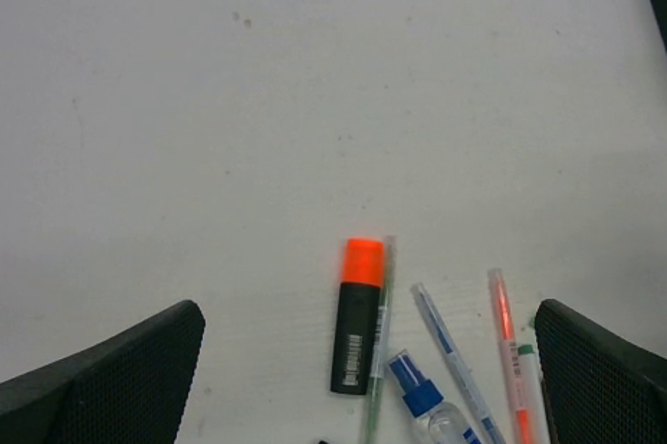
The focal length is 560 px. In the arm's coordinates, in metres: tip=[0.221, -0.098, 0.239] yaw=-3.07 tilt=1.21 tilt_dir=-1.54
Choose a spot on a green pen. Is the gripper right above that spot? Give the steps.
Green pen: pixel (375, 381)
Going straight down, the gripper lands at: (329, 411)
Error right in the picture ≈ 0.029 m
Error up in the picture ≈ 0.019 m
Picture right, in the arm's axes = (cos(yaw), sin(yaw)) = (cos(-3.07), sin(-3.07)) = (-0.997, -0.072)
Picture up, in the arm's axes = (-sin(yaw), cos(yaw)) = (0.072, -0.997)
Move = error right × picture right + error up × picture up = 0.029 × (-0.997, -0.072) + 0.019 × (0.072, -0.997) = (-0.028, -0.021) m
New position = tip + move = (0.221, -0.098) + (-0.028, -0.021) = (0.193, -0.119) m
Distance to move = √((-0.028)² + (-0.021)²) = 0.035 m
Lined up (within 0.02 m)? 0.035 ≥ 0.02, so no
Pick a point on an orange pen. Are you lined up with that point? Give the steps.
Orange pen: pixel (496, 286)
Going straight down, the gripper lands at: (329, 411)
Error right in the picture ≈ 0.115 m
Error up in the picture ≈ 0.087 m
Picture right, in the arm's axes = (cos(yaw), sin(yaw)) = (cos(-3.07), sin(-3.07)) = (-0.997, -0.072)
Picture up, in the arm's axes = (-sin(yaw), cos(yaw)) = (0.072, -0.997)
Move = error right × picture right + error up × picture up = 0.115 × (-0.997, -0.072) + 0.087 × (0.072, -0.997) = (-0.108, -0.095) m
New position = tip + move = (0.221, -0.098) + (-0.108, -0.095) = (0.113, -0.193) m
Distance to move = √((-0.108)² + (-0.095)²) = 0.144 m
Lined up (within 0.02 m)? 0.144 ≥ 0.02, so no
